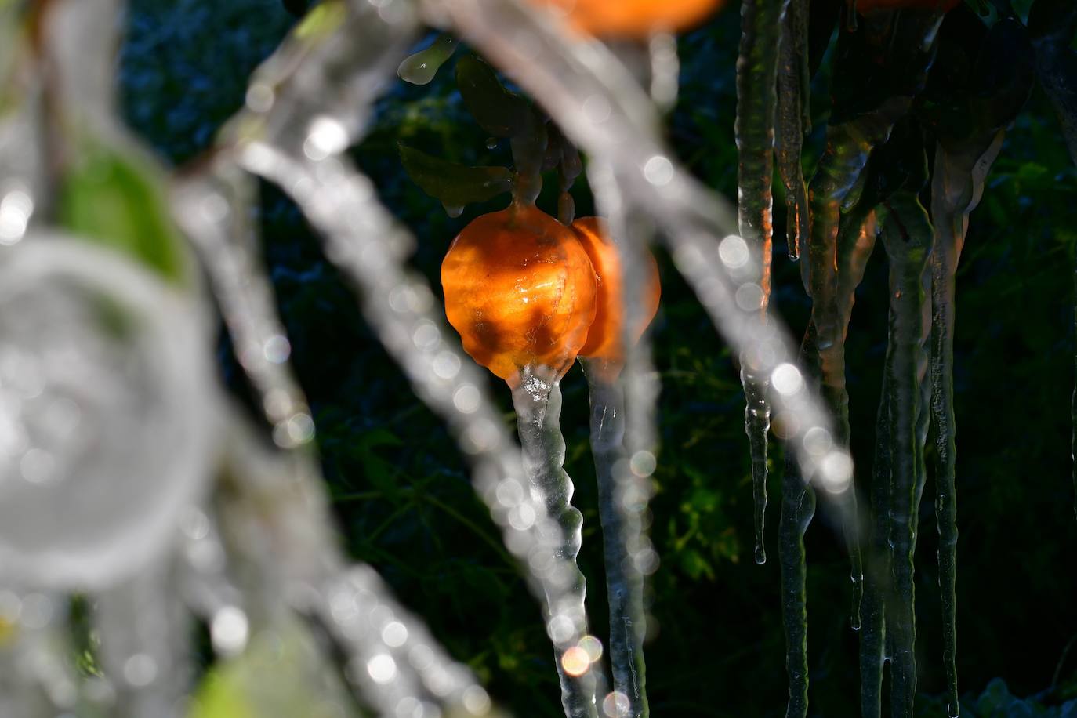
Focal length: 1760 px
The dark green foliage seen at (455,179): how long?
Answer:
45 millimeters
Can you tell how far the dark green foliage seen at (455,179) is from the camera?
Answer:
741 millimeters
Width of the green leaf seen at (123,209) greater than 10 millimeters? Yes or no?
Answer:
yes
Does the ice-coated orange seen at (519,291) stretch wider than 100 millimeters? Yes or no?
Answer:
no
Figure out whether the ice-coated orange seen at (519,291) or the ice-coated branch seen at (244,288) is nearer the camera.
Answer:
the ice-coated branch
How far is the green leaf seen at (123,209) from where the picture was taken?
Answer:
384 millimeters
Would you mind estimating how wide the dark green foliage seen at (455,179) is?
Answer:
18 millimeters
